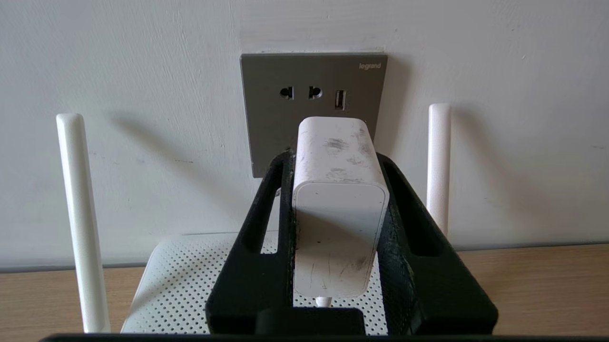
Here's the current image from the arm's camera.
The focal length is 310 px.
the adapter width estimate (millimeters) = 29
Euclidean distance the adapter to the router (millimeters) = 190
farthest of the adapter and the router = router
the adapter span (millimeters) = 70
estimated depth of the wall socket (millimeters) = 203
